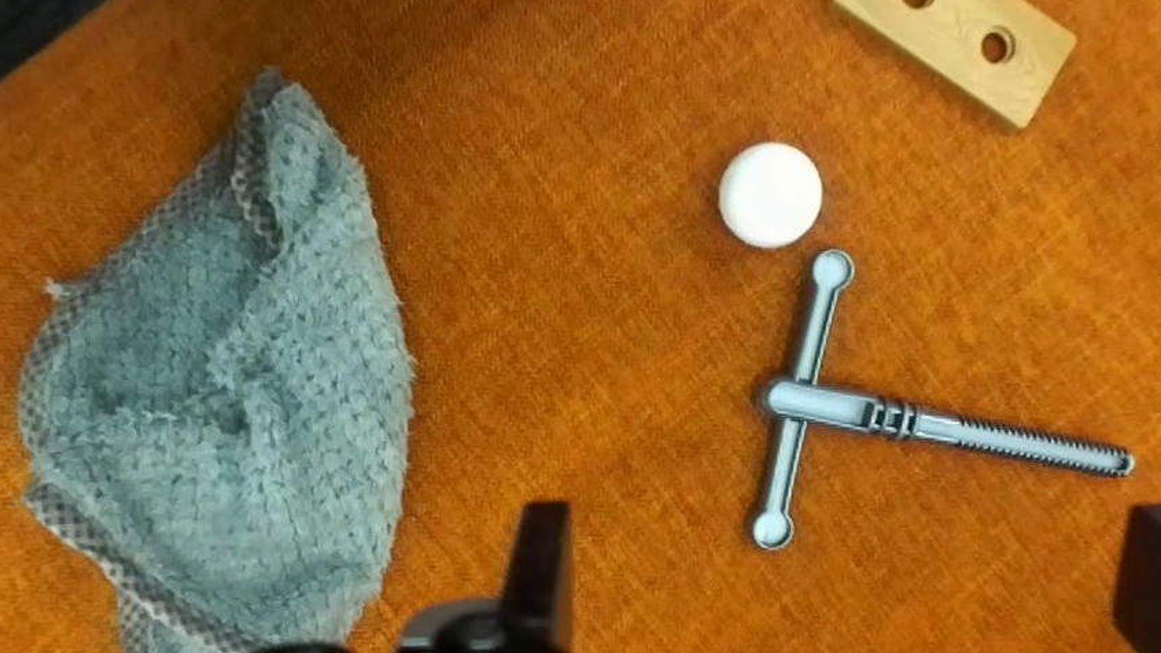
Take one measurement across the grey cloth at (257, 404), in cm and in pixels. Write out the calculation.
True span: about 12.9 cm
Edges: (21, 428), (411, 390)
Span in pixels = sqrt((411 - 21)^2 + (428 - 390)^2) = 392 px
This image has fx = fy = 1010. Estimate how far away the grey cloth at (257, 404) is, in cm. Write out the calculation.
Depth = focal length * true span / span in pixels = 1010 * 12.9 / 392 = 33.2 cm
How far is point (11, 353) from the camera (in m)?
0.361
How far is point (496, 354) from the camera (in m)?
0.380
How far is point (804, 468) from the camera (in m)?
0.395
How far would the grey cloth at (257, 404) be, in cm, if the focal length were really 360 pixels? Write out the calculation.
Depth = focal length * true span / span in pixels = 360 * 12.9 / 392 = 11.8 cm
